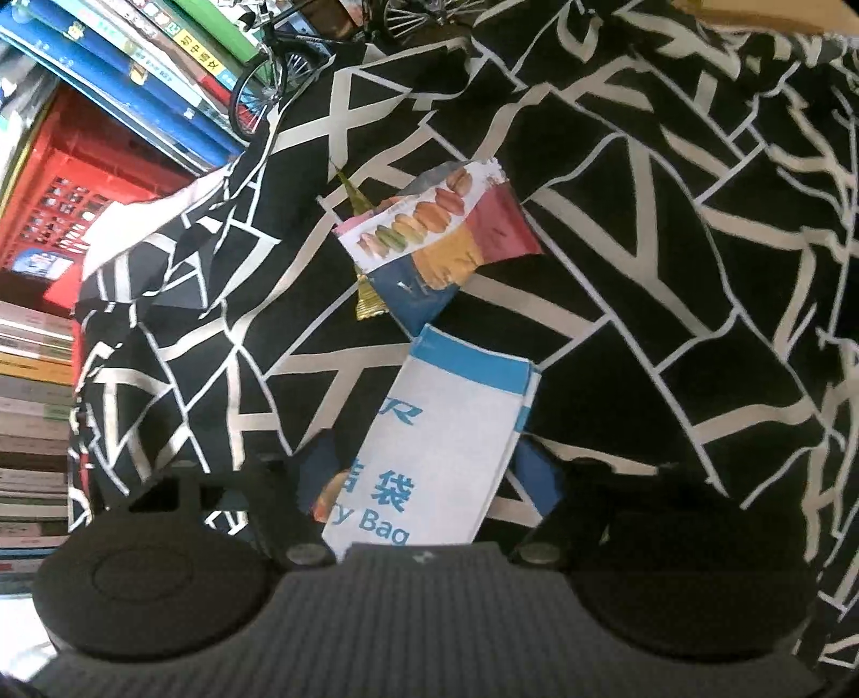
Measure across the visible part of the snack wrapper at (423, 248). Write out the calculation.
Real size ≈ 6.7 cm
Endpoints: (371, 283), (512, 192)
Apparent size = √((512 - 371)² + (283 - 192)²) = 168 px
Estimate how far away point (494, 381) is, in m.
0.164
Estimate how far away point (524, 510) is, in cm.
15.6
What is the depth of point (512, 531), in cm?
15.7
